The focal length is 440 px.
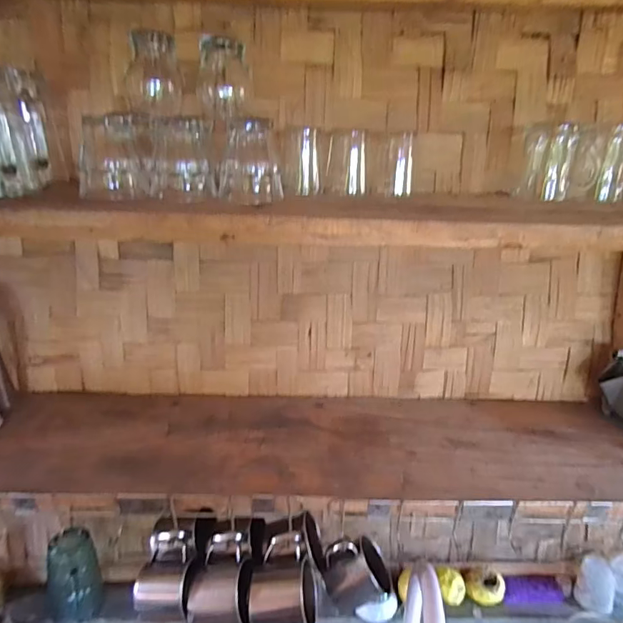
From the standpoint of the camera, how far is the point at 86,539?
67.4 cm

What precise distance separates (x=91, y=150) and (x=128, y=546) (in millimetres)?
635

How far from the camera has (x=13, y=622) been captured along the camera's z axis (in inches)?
25.50

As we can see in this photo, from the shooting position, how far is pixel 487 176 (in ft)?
2.043

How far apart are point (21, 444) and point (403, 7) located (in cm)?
75.2

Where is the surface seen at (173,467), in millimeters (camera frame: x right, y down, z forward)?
(-165, 187, 520)

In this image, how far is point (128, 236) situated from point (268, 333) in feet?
0.784

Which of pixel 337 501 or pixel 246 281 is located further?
pixel 246 281

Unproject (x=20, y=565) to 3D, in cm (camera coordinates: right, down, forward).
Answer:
(-48.9, 42.7, 73.1)

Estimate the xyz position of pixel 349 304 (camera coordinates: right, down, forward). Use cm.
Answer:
(5.7, -1.0, 64.8)

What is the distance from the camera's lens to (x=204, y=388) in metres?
0.673

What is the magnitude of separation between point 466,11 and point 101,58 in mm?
493

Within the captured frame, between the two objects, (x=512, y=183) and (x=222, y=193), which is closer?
(x=222, y=193)

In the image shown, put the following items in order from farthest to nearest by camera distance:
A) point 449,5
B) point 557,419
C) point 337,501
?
point 557,419 → point 449,5 → point 337,501

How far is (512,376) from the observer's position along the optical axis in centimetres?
67.6

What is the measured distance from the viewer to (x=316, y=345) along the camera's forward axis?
65.8cm

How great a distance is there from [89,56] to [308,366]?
1.717 ft

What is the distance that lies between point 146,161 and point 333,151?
0.773ft

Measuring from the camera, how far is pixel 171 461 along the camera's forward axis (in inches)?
20.85

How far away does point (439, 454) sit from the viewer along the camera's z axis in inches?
21.93

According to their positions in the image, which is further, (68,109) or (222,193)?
(68,109)

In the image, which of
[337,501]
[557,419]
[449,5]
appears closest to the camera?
[337,501]

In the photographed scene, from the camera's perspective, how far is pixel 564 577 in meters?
0.716
